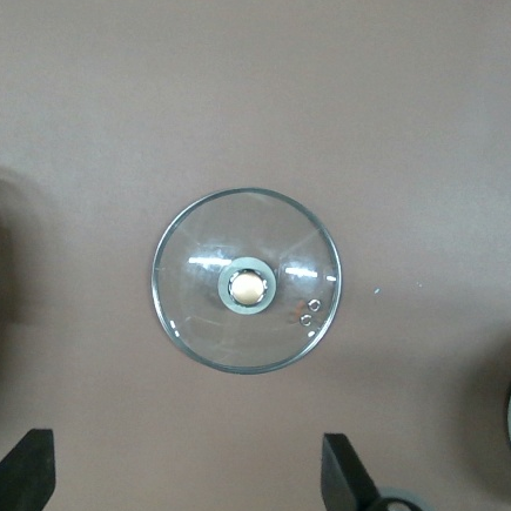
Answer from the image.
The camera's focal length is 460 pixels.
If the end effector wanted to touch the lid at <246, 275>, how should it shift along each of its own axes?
43 mm right, 42 mm up and 367 mm forward, relative to the hand.

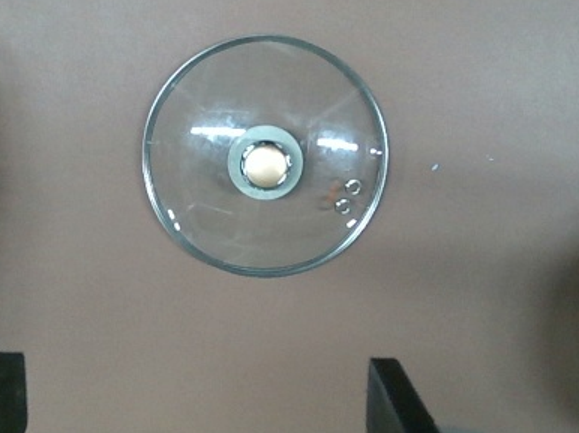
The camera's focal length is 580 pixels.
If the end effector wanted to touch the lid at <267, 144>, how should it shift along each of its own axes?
40 mm right, 53 mm up and 364 mm forward, relative to the hand.

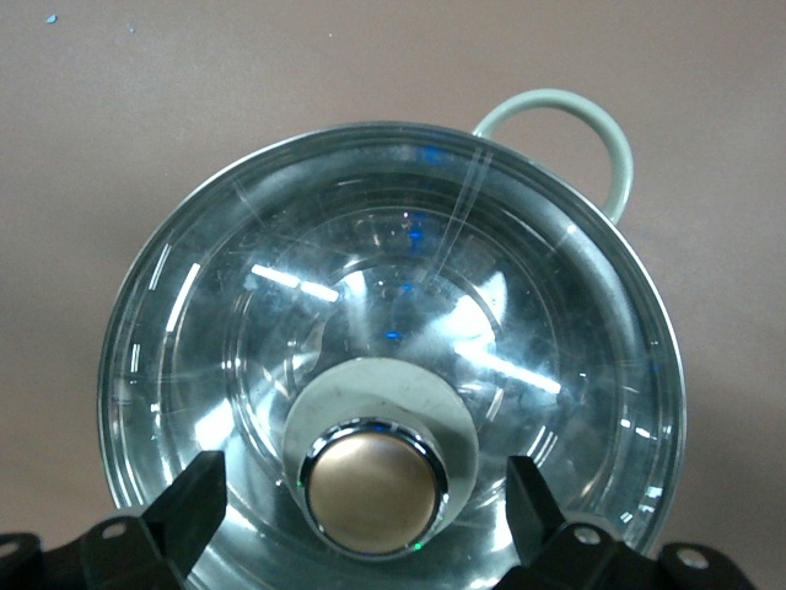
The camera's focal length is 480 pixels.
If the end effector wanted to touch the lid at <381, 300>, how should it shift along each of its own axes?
3 mm right, 58 mm up and 54 mm forward, relative to the hand.

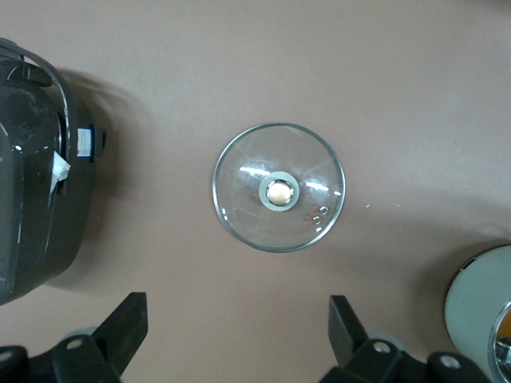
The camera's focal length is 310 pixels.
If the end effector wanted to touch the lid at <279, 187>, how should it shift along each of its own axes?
46 mm right, 44 mm up and 353 mm forward, relative to the hand.

